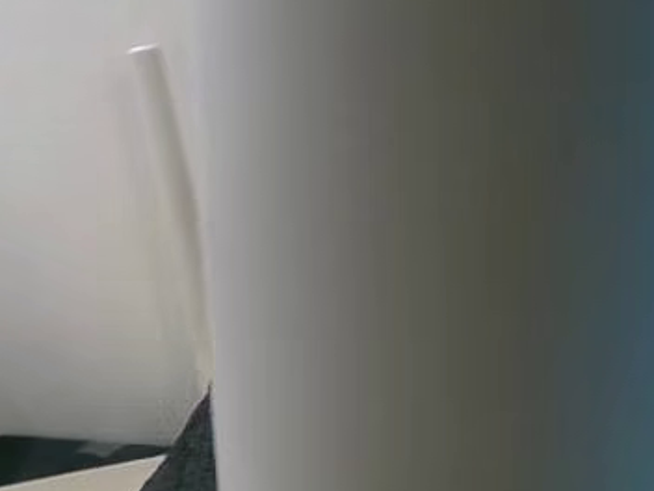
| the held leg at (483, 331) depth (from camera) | 52 mm |
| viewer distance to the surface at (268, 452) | 60 mm |
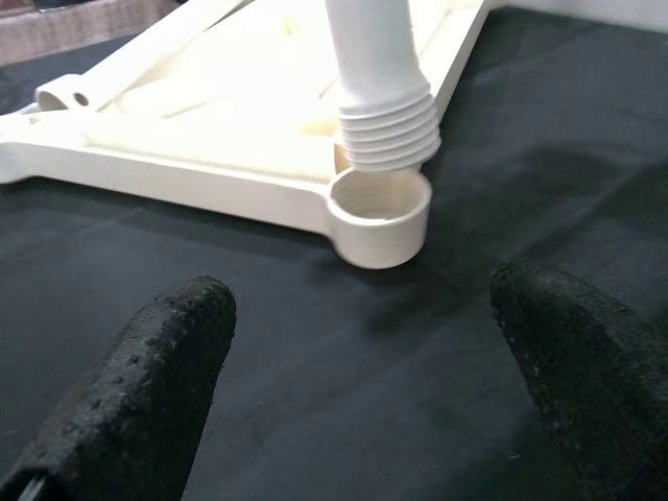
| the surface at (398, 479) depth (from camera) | 145 mm |
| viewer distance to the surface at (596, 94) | 315 mm |
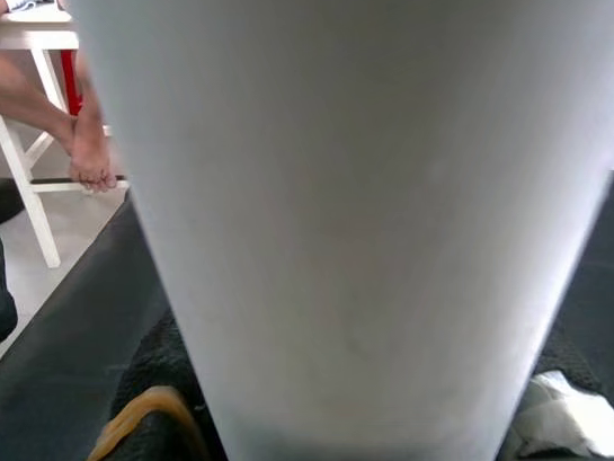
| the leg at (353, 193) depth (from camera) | 43 mm |
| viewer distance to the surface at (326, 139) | 41 mm |
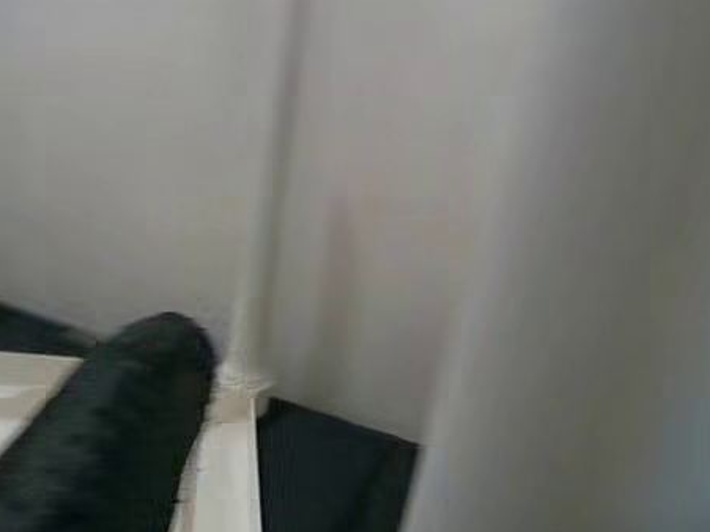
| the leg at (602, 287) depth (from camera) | 62 mm |
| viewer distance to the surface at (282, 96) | 517 mm |
